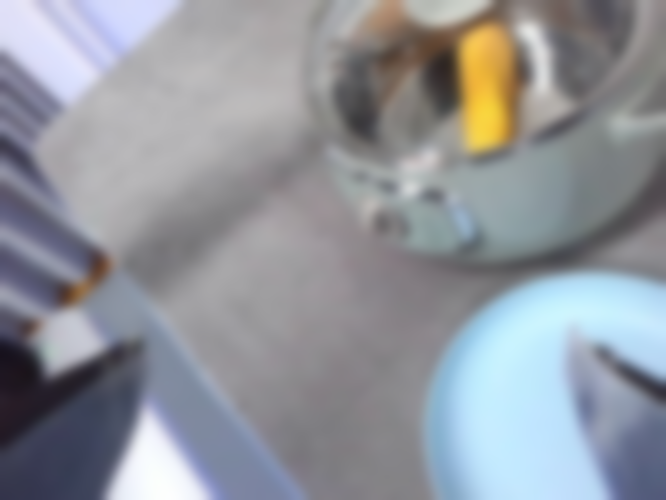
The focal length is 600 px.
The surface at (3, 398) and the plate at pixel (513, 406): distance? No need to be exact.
about 40cm
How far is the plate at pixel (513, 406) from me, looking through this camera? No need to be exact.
about 39cm
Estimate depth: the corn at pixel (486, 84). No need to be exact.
about 44cm
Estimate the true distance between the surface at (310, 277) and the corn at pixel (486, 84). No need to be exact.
about 21cm
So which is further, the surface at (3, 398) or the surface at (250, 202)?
the surface at (250, 202)
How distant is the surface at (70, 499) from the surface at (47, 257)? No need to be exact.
about 177cm
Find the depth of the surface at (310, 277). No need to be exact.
about 52cm
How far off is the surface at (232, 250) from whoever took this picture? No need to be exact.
about 57cm
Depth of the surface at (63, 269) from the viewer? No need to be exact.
about 178cm
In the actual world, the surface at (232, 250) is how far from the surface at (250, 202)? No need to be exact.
about 5cm
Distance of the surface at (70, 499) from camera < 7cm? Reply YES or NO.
NO
